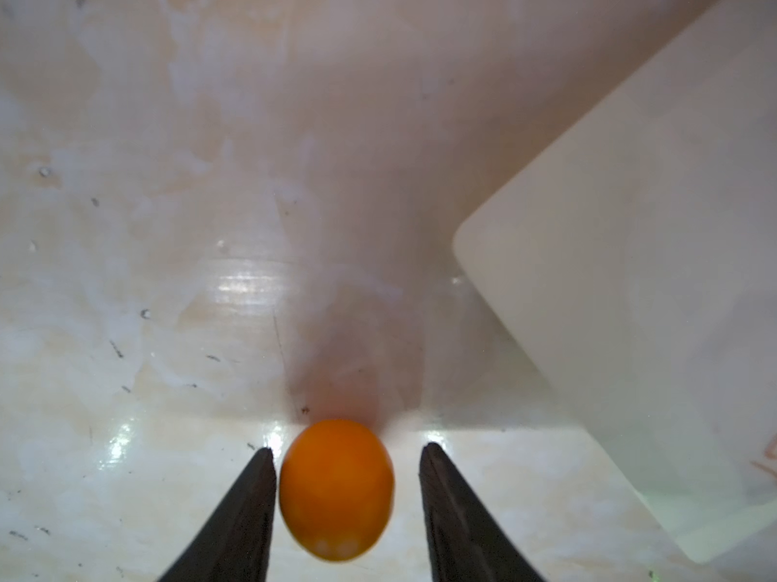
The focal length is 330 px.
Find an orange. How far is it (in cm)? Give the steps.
Position in the image: (336, 474)
Edges: (279, 490), (393, 490)
Size in pixels = 393 − 279 = 114 px
Physical size ≈ 3.1 cm
Depth = focal length × physical size ÷ size in pixels = 330 × 3.1 ÷ 114 = 9.0 cm
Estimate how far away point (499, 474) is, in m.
0.112
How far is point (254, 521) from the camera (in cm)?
7.5
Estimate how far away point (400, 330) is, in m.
0.091
